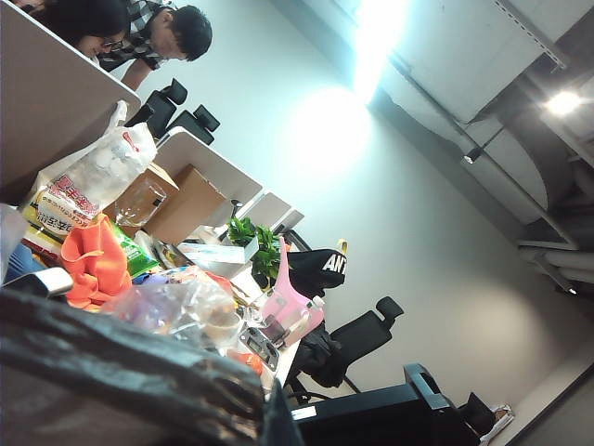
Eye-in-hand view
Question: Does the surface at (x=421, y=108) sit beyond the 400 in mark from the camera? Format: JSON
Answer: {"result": false}

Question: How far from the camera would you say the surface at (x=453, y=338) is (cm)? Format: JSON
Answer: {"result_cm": 476.7}

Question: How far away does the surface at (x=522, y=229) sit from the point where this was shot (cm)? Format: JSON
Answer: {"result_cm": 494.2}

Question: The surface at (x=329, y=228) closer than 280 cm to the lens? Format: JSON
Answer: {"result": false}

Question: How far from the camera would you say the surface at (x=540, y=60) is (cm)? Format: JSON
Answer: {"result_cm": 288.8}

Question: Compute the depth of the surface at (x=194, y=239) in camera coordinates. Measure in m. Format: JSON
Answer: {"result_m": 1.807}

